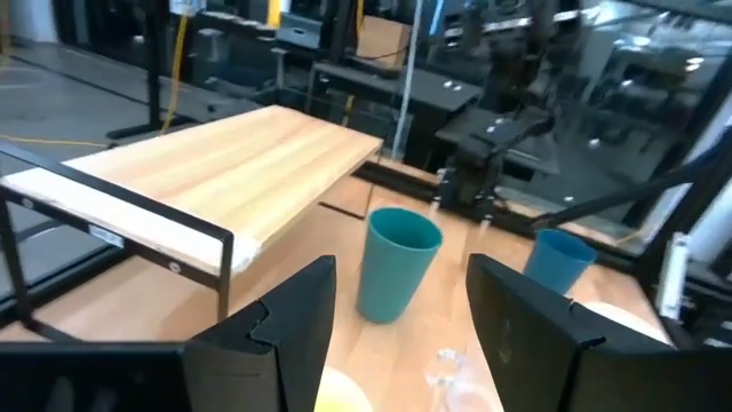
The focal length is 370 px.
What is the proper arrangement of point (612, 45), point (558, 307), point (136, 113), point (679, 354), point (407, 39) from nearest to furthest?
point (679, 354) < point (558, 307) < point (407, 39) < point (612, 45) < point (136, 113)

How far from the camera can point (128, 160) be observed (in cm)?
34.3

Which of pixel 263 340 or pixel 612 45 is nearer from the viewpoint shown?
pixel 263 340

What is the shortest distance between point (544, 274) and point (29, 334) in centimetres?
58.0

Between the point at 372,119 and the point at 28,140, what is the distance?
2.264 m

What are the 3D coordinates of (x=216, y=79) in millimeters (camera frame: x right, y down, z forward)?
(-1318, -1128, 3184)

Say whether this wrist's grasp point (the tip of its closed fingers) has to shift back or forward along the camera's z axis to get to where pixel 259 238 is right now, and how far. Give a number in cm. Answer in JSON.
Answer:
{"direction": "forward", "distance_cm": 17.8}

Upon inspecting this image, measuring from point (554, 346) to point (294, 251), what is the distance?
48.5 centimetres

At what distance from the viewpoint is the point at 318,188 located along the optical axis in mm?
389

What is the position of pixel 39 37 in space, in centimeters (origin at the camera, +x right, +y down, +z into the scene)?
(-315.1, -165.1, 350.8)

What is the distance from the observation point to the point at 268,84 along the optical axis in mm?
3163

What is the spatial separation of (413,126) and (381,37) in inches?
14.55

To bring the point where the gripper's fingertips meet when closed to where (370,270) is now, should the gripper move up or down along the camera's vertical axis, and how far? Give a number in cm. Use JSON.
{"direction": "down", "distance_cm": 4.7}

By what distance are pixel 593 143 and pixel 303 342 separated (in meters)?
3.255

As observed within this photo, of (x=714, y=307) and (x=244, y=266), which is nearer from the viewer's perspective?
(x=244, y=266)

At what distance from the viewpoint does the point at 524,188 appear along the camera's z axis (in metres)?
1.099

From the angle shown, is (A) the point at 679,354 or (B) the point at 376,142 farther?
(B) the point at 376,142

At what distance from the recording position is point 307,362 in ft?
0.251

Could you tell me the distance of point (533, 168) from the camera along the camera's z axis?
105.6cm

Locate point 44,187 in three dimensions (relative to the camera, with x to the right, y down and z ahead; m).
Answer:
(-0.243, -0.017, 0.273)

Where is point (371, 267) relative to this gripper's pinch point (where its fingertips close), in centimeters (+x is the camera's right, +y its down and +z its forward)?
(-0.8, 4.3, 29.4)

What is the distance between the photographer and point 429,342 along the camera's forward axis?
1.418 feet

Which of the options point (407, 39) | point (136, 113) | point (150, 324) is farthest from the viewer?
point (136, 113)

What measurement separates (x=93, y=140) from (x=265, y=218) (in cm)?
271.2

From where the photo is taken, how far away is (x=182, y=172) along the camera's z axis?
34.9 centimetres

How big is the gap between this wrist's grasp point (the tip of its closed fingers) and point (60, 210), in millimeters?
276

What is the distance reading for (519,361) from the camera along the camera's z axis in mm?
75
